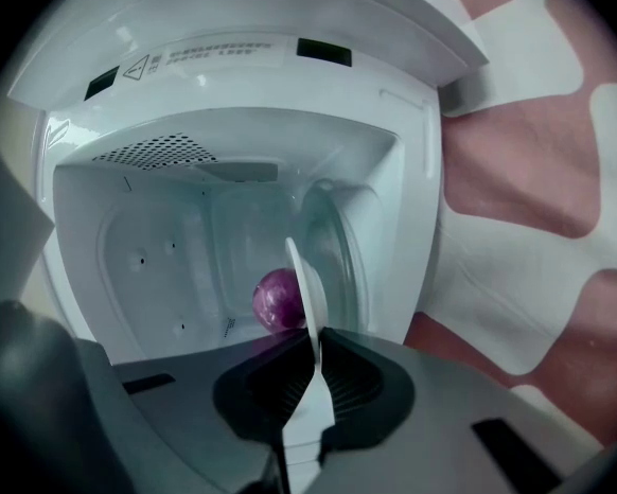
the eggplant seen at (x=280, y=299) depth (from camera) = 4.2 in.
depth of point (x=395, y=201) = 2.6 in.
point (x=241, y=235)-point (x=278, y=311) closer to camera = Point (x=278, y=311).
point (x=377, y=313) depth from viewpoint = 3.2 in.
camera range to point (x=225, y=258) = 11.4 in.
